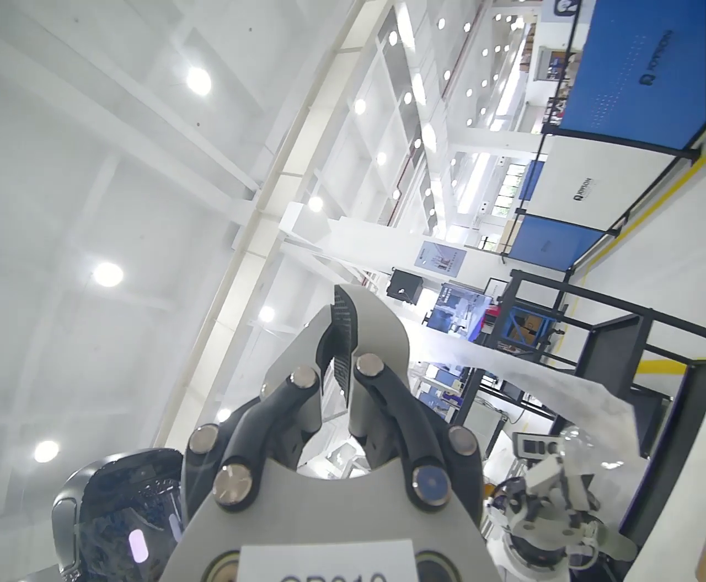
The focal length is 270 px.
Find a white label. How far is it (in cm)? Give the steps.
Location: (373, 560)
Edge pixels: (240, 561), (415, 561)
Span in the image = 415 - 240 = 175 px
True span: about 3.2 cm
Depth = focal length * true span / span in the image = 270 * 3.2 / 175 = 4.9 cm
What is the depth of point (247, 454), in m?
0.062
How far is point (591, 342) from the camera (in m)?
0.949
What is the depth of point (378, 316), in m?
0.106
